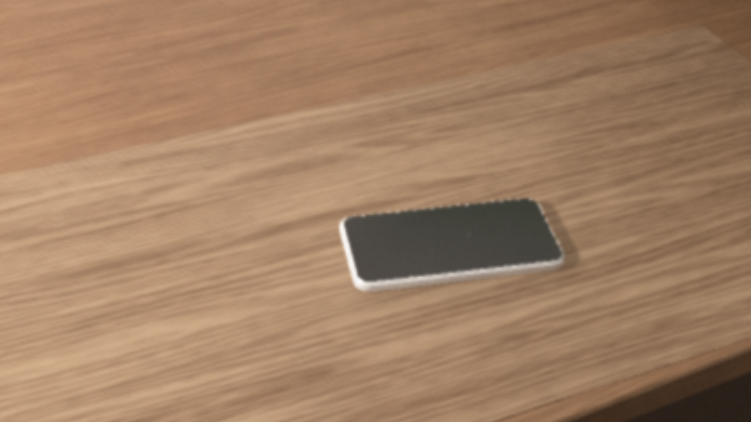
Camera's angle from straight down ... 50 deg
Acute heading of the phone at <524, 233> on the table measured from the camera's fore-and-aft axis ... 76 deg
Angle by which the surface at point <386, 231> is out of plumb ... 90 deg
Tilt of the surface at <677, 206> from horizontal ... 0 deg
